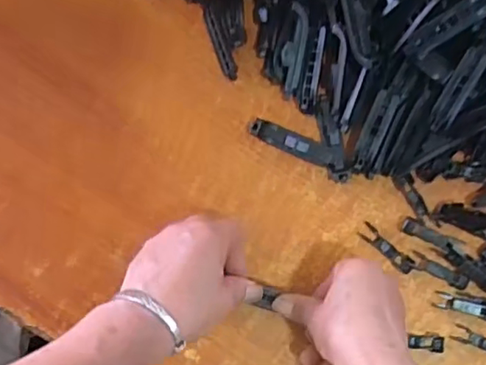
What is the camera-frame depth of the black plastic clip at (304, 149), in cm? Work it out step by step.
Opposite edges: (251, 122), (348, 173)
True span across the view ≈ 9.3 cm
Span in pixels = √((348 − 251)² + (173 − 122)²) = 110 px
Focal length ≈ 590 px
Depth = focal length × true span ÷ span in pixels = 590 × 9.3 ÷ 110 = 49.9 cm
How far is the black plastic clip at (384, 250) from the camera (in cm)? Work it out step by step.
Opposite edges: (364, 222), (416, 267)
True span across the view ≈ 5.9 cm
Span in pixels = √((416 − 364)² + (267 − 222)²) = 69 px
Depth = focal length × true span ÷ span in pixels = 590 × 5.9 ÷ 69 = 50.4 cm
